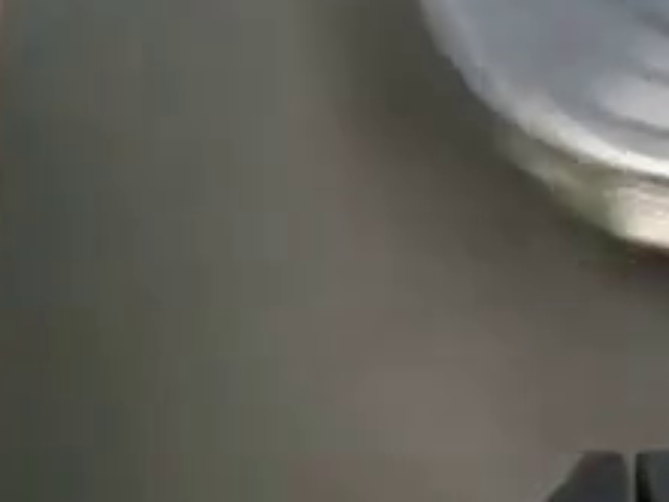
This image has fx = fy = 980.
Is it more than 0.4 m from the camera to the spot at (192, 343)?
no

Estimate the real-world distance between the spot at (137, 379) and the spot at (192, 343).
The spot at (137, 379) and the spot at (192, 343) sit about 0.011 m from each other.

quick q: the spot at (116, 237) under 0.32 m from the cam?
yes

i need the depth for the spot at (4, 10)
From the viewpoint of this photo, the spot at (4, 10) is 0.223 m away.

